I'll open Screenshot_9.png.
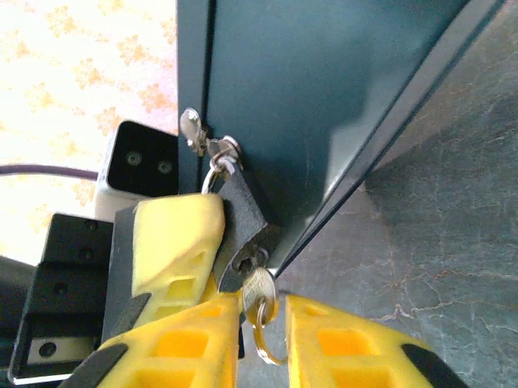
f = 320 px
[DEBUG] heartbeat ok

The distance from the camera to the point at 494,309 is 13.5 cm.
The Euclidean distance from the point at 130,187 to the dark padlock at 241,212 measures 9.9 cm.
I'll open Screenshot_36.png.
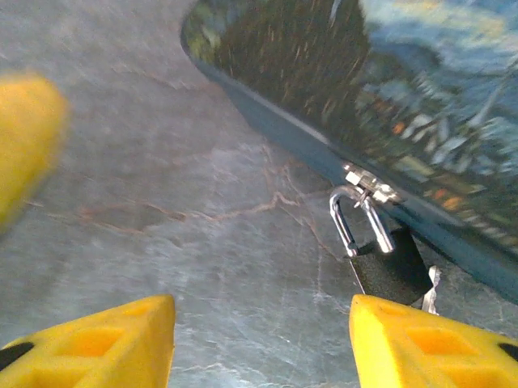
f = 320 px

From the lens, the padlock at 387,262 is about 13.3 cm away.
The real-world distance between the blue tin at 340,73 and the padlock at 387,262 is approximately 8.2 cm.
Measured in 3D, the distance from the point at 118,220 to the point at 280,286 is 10.5 cm.
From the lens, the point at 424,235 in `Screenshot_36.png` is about 12.7 cm away.
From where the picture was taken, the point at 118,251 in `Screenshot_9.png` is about 12.2 cm away.
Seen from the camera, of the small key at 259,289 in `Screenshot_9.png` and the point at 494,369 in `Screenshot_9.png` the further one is the point at 494,369 in `Screenshot_9.png`.
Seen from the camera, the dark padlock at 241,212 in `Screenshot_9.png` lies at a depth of 9.9 cm.
